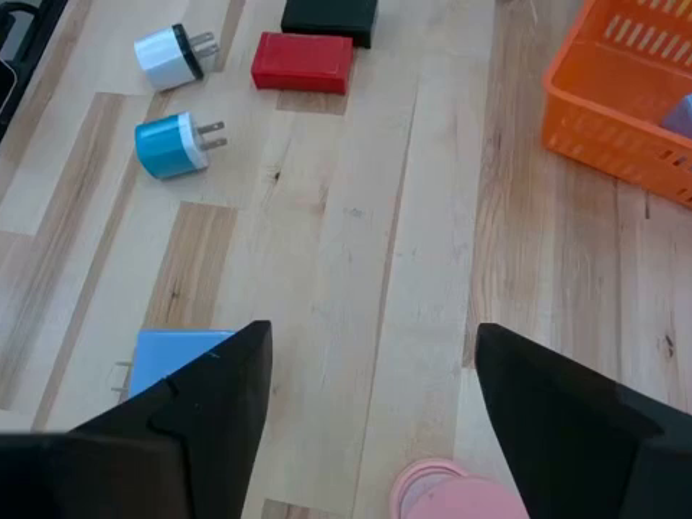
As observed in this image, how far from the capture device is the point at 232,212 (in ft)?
0.93

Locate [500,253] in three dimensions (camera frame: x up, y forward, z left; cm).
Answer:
(0.4, 26.5, -8.7)

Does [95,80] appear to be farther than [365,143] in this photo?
Yes

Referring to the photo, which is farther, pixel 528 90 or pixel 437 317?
pixel 528 90

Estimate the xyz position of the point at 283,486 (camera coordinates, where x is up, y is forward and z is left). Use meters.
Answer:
(-0.112, 0.229, 0.031)

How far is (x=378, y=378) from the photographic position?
0.804 feet

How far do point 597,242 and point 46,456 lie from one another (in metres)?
0.28

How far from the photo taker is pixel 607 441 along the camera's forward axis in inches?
2.50

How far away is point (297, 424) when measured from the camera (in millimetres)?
239

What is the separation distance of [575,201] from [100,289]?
282 millimetres

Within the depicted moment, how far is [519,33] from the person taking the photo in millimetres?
318

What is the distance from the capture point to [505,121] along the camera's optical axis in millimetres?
295

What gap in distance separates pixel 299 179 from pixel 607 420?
0.803 ft

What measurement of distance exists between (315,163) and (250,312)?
100 millimetres

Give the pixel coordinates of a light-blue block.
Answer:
(179, 358)

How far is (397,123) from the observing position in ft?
0.98

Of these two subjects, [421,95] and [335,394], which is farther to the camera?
[421,95]

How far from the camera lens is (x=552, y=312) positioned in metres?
0.25
